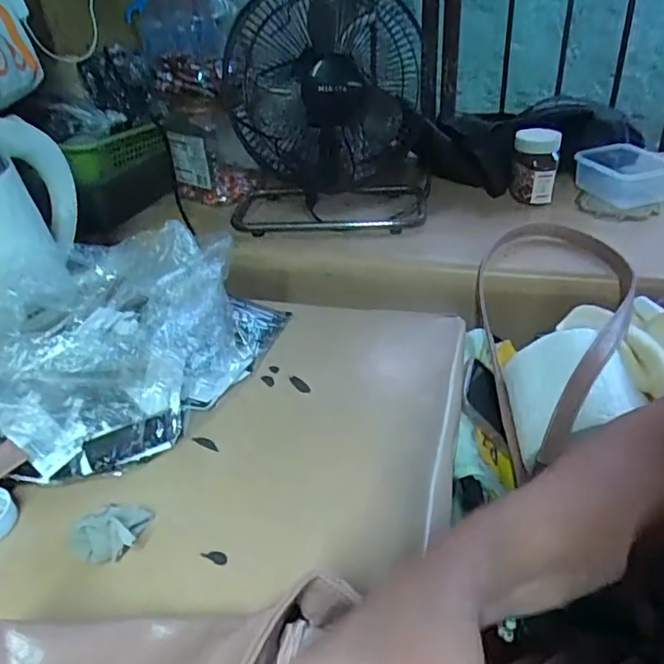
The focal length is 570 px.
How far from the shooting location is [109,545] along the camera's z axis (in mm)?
382

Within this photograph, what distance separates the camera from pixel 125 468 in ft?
1.481

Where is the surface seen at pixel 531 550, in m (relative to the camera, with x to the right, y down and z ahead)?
(0.092, 0.101, 0.266)

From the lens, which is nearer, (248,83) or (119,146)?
(248,83)

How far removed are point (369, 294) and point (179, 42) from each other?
489 mm

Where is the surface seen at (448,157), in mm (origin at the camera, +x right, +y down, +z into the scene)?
(186, -278, 901)

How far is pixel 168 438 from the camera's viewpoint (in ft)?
1.530

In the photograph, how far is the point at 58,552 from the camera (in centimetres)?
39.6

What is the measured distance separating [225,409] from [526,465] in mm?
274

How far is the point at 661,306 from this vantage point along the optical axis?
0.598 metres

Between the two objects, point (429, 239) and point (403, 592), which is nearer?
point (403, 592)

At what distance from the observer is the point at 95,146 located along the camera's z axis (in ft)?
2.689

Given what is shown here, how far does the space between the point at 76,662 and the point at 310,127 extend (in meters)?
0.673

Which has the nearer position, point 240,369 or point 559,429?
point 559,429

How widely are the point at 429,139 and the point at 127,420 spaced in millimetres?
611

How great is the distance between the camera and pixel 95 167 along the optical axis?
2.722ft

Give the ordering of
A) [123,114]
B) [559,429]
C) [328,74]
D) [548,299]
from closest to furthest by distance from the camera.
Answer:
[559,429], [548,299], [328,74], [123,114]

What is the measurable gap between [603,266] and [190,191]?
2.134ft

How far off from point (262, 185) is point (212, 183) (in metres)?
0.082

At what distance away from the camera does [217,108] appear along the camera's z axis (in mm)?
867

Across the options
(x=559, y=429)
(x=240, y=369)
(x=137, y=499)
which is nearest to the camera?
(x=137, y=499)

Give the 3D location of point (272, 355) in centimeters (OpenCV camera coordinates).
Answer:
(-5.8, 2.3, 55.7)

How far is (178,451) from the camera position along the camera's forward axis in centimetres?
46.5
